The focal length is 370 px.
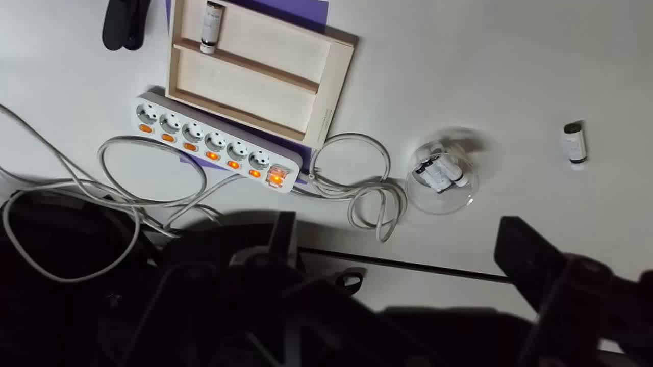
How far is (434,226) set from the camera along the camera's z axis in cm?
75.0

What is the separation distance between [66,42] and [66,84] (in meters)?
0.078

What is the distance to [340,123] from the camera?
66.3cm

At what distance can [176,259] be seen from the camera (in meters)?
0.726

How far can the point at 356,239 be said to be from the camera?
0.790m

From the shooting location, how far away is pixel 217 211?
2.615 ft

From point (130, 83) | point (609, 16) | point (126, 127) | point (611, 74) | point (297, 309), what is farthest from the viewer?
point (126, 127)

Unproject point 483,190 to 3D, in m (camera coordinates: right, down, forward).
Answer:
(0.289, 0.009, 0.696)

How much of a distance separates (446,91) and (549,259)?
1.743ft

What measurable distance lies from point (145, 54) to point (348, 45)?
0.348 meters

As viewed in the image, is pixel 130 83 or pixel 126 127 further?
pixel 126 127

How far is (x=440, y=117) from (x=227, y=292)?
587 millimetres

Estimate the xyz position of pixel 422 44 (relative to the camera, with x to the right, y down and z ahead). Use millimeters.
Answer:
(146, -220, 581)

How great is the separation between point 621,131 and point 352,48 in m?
0.460

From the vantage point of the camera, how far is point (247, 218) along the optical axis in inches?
31.37

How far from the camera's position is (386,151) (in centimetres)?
67.8

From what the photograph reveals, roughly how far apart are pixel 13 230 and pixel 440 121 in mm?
863

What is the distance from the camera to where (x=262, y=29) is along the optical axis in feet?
1.947

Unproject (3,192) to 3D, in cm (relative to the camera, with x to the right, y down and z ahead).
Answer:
(-72.8, 1.7, 83.9)

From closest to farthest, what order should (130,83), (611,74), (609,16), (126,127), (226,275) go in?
(226,275) < (609,16) < (611,74) < (130,83) < (126,127)

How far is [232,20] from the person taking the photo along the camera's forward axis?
23.31 inches

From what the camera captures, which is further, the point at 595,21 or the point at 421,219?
the point at 421,219

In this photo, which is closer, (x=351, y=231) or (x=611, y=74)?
(x=611, y=74)
